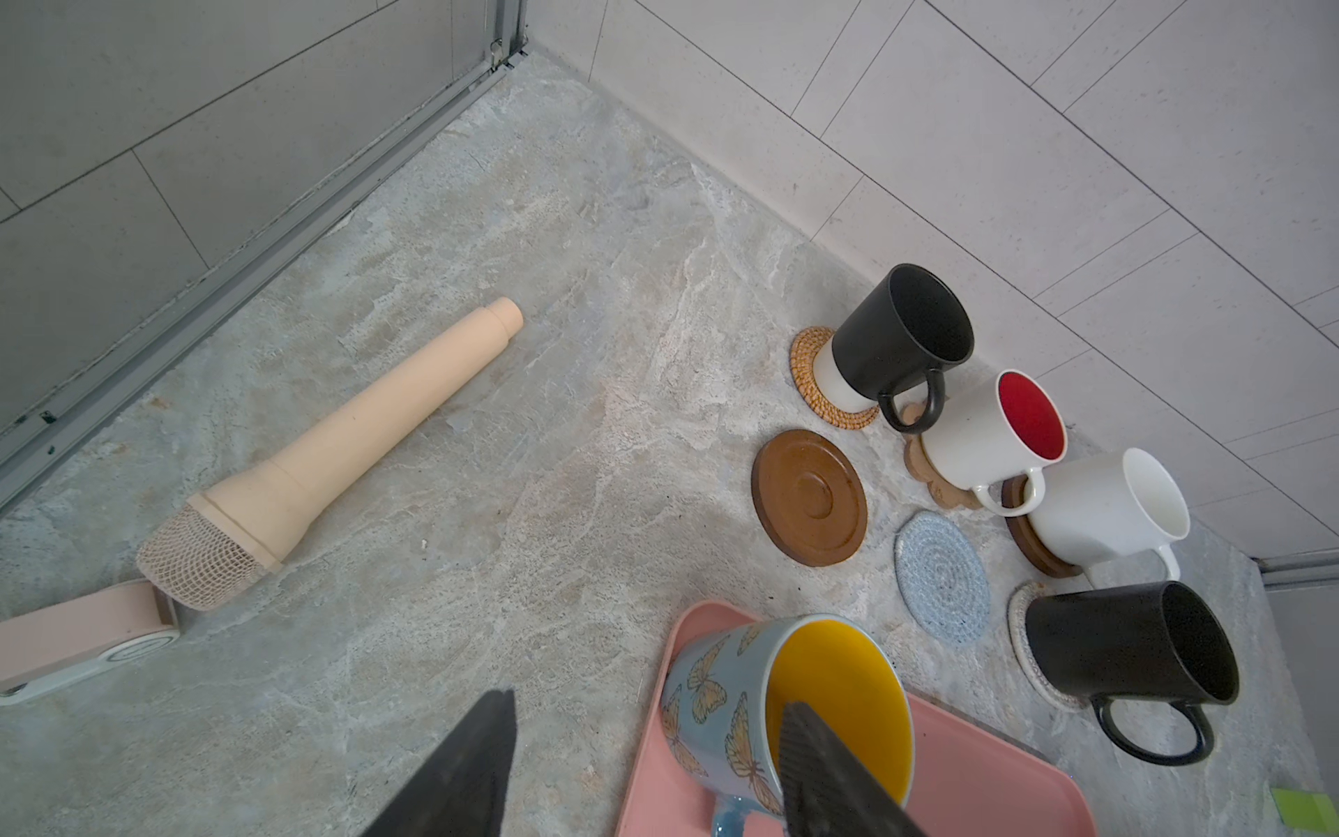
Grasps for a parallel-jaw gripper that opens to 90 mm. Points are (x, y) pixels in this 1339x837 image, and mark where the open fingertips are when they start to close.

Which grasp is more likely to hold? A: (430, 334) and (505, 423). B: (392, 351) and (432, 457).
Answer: B

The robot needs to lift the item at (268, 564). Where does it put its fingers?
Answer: [[316, 405], [386, 507]]

